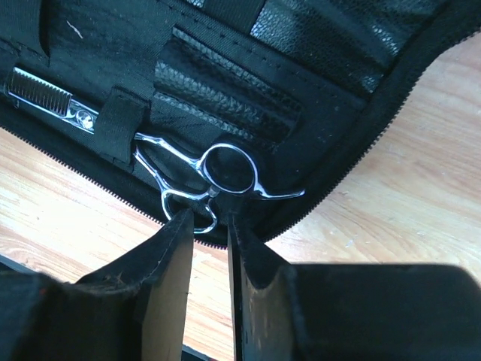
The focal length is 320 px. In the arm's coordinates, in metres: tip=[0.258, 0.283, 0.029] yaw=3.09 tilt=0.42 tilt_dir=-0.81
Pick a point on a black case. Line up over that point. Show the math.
Black case: pixel (284, 77)
Where the gripper would land: (211, 213)
Offset right in the image ≈ 0.027 m
Offset up in the image ≈ 0.064 m
Image right, in the arm's axes = (cos(yaw), sin(yaw)) = (cos(3.09), sin(3.09)) = (-0.999, 0.052)
Image up, in the arm's axes = (-sin(yaw), cos(yaw)) = (-0.052, -0.999)
Move = offset right * image right + offset up * image up = 0.027 * (-0.999, 0.052) + 0.064 * (-0.052, -0.999) = (-0.030, -0.063) m
New position = tip + move = (0.258, 0.283) + (-0.030, -0.063) = (0.228, 0.220) m
Length of the move = sqrt((-0.030)^2 + (-0.063)^2) = 0.070 m
Lined up before the move (within 0.02 m)? 0.070 >= 0.02, so no
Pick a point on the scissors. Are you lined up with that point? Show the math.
Scissors: pixel (252, 191)
Where the gripper would land: (211, 213)
Offset right in the image ≈ 0.019 m
Offset up in the image ≈ 0.017 m
Image right, in the arm's axes = (cos(yaw), sin(yaw)) = (cos(3.09), sin(3.09)) = (-0.999, 0.052)
Image up, in the arm's axes = (-sin(yaw), cos(yaw)) = (-0.052, -0.999)
Move = offset right * image right + offset up * image up = 0.019 * (-0.999, 0.052) + 0.017 * (-0.052, -0.999) = (-0.020, -0.016) m
New position = tip + move = (0.258, 0.283) + (-0.020, -0.016) = (0.238, 0.267) m
Length of the move = sqrt((-0.020)^2 + (-0.016)^2) = 0.026 m
Lined up (within 0.02 m)? 0.026 >= 0.02, so no
